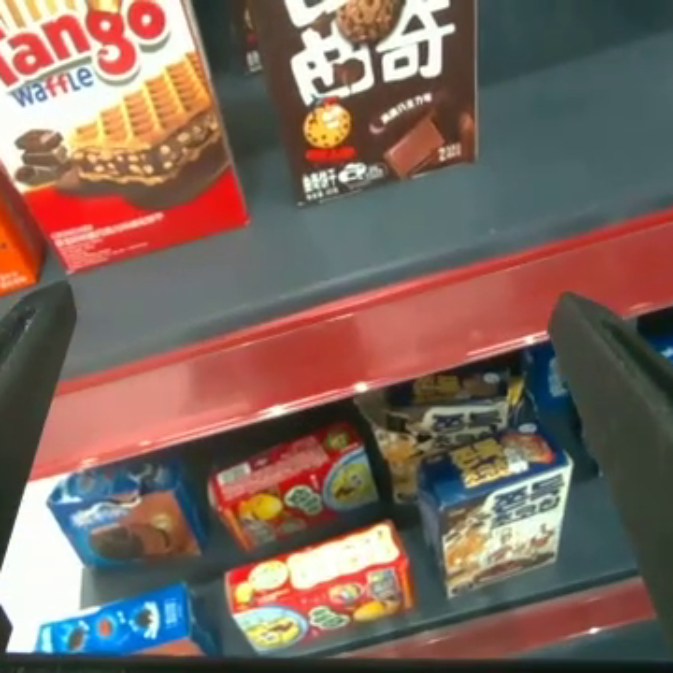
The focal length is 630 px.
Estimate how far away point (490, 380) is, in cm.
52.4
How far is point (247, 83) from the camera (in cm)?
42.6
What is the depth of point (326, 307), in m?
0.258
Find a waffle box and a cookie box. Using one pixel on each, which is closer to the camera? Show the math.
Waffle box: at (79, 77), depth ≈ 25.0 cm
Cookie box: at (328, 587), depth ≈ 51.0 cm
Depths: 25.0 < 51.0
Closer to the camera: waffle box
